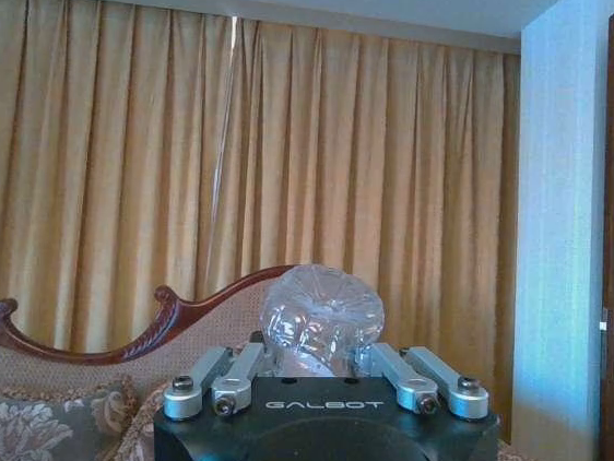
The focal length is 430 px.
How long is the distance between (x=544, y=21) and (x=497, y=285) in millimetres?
1296

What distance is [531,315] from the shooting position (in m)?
1.85

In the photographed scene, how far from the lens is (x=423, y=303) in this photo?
7.675ft

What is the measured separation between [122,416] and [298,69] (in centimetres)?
184.8

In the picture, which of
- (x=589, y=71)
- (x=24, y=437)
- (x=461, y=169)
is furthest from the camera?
(x=461, y=169)

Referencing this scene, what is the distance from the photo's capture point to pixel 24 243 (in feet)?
6.47

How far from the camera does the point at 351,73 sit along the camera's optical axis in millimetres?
2356

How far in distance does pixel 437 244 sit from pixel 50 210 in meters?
1.98

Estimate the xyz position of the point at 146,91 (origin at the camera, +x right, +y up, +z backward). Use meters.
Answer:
(-0.806, 0.702, -2.129)

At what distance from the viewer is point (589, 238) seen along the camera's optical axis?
5.166 ft

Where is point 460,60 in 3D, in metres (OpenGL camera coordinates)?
(0.870, 0.966, -2.480)

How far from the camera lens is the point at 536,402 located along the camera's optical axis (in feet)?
5.78

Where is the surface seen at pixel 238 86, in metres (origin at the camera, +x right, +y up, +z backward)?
(-0.354, 0.743, -2.214)

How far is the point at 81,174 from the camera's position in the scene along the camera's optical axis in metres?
2.03

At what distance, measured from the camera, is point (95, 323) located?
2001 millimetres

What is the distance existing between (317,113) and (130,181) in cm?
103.0

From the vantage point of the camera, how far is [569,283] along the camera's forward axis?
1.65 metres

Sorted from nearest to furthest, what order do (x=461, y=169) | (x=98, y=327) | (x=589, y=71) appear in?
(x=589, y=71) < (x=98, y=327) < (x=461, y=169)

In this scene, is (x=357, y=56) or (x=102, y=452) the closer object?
(x=102, y=452)

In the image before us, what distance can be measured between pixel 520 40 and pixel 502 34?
0.16 m

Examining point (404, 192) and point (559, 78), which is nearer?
point (559, 78)

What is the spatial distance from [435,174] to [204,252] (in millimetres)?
1314
